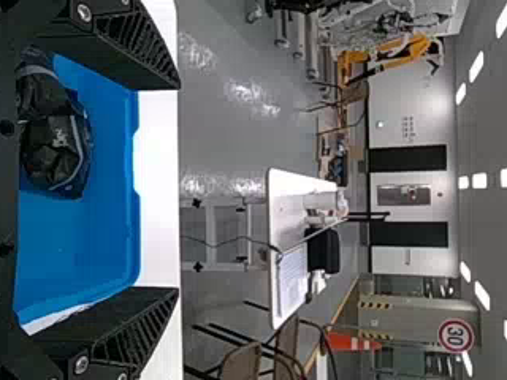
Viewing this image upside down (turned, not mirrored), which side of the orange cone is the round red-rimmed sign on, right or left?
left
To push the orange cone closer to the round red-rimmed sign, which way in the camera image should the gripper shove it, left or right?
right
